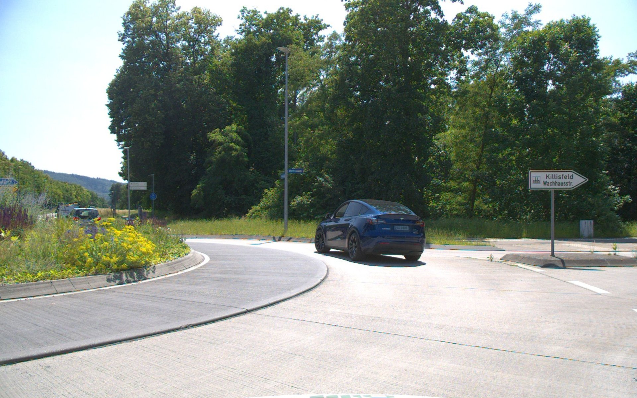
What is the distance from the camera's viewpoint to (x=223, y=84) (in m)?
54.3

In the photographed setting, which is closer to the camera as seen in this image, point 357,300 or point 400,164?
point 357,300

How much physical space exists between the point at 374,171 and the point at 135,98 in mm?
29449

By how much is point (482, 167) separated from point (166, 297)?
32.8 meters

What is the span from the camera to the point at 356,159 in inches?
1455

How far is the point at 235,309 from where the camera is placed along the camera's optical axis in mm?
7091

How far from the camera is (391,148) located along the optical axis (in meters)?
33.0

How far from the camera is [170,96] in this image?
52673mm

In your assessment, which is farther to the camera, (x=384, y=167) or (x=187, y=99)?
(x=187, y=99)

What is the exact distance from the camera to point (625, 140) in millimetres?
48070

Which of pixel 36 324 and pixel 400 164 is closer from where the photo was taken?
pixel 36 324

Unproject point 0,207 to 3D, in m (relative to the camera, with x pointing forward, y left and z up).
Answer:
(11.52, 6.95, -0.23)

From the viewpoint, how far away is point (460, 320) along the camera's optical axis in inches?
274

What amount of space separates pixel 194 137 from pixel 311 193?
2470 centimetres

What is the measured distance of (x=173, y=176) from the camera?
5386cm

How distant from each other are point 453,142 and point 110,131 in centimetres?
3470

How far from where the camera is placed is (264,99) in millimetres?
56898

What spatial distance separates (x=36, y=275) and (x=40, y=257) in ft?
2.01

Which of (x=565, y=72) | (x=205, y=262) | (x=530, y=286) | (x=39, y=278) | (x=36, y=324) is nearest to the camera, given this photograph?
(x=36, y=324)

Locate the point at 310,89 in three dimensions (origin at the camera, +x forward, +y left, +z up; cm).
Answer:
(4580, 115, 868)

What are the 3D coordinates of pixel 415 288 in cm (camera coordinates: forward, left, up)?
(948, -162, -157)

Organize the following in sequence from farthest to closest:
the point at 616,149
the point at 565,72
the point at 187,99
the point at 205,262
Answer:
the point at 187,99
the point at 616,149
the point at 565,72
the point at 205,262

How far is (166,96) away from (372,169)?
26661 millimetres
